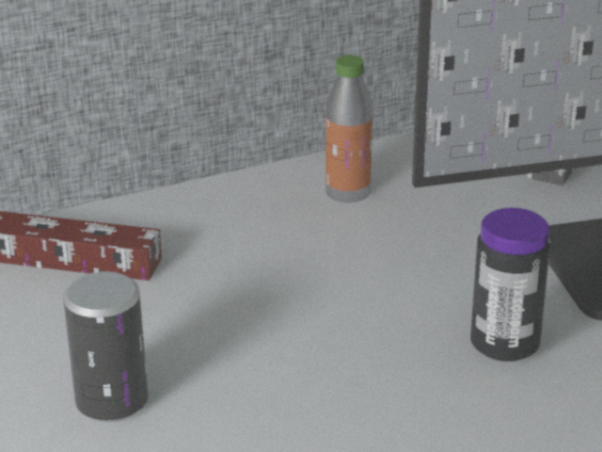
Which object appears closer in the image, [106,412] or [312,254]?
[106,412]

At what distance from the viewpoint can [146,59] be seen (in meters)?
1.828

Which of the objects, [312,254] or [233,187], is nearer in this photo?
[312,254]

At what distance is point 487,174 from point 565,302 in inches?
6.33

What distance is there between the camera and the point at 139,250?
4.742 ft

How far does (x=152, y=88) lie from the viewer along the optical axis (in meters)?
1.852

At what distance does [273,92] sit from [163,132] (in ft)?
0.526

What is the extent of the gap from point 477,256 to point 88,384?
368 millimetres

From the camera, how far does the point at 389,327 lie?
1394 millimetres

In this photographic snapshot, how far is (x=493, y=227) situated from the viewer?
1.292 meters

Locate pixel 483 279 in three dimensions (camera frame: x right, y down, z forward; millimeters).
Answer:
(166, 49, 1308)

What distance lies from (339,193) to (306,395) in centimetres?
34.3

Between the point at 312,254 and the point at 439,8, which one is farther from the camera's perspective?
the point at 312,254

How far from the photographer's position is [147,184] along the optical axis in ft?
6.300

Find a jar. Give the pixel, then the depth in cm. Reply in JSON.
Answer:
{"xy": [510, 283], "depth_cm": 129.2}

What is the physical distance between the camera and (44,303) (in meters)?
1.431

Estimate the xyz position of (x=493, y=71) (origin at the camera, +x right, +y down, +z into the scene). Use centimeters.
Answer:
(17.6, -14.2, 131.4)

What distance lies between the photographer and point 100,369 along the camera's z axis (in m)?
1.239
